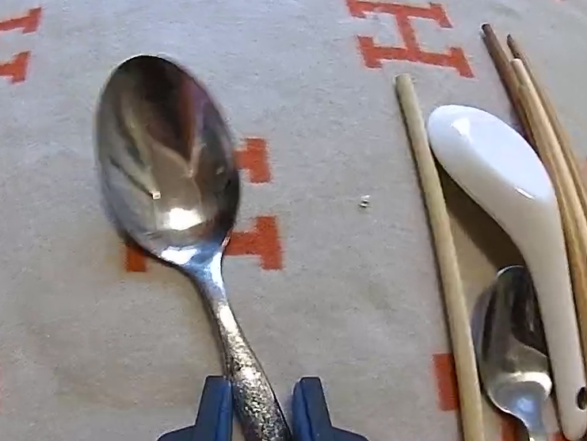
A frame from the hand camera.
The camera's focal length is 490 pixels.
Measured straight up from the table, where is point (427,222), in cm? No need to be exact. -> Its height is 0 cm.
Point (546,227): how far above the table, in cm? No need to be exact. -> It's 2 cm up.
